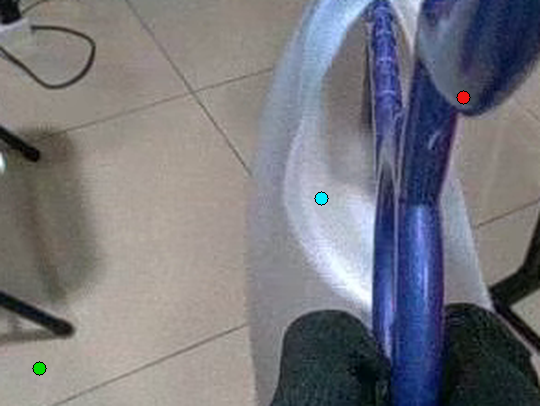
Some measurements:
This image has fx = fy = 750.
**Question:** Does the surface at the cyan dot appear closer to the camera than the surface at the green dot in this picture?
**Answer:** yes

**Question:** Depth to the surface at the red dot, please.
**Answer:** 60 mm

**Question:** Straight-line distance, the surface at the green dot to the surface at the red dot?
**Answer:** 1086 mm

